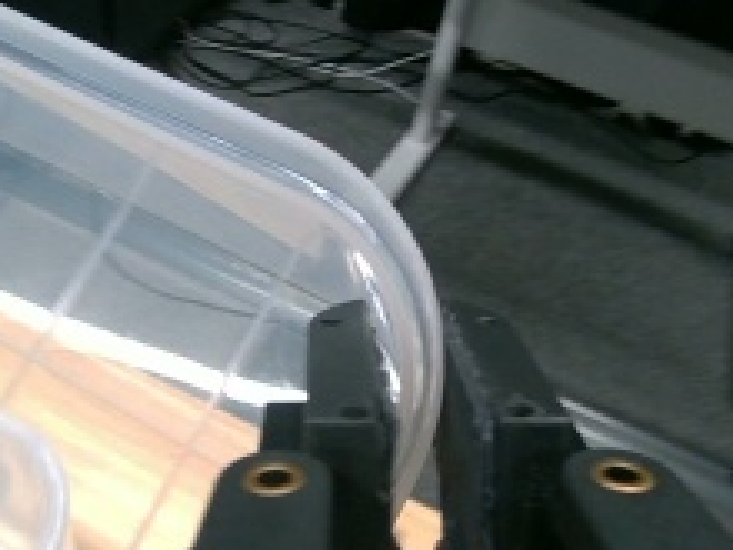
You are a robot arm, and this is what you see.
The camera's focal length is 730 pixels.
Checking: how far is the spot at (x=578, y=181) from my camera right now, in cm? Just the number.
163.0
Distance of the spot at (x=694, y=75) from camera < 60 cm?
No.
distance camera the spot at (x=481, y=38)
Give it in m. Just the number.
1.428
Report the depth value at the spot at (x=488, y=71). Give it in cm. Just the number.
184.2
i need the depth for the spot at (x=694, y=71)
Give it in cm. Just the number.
132.2
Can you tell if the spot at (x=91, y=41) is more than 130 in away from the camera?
No.
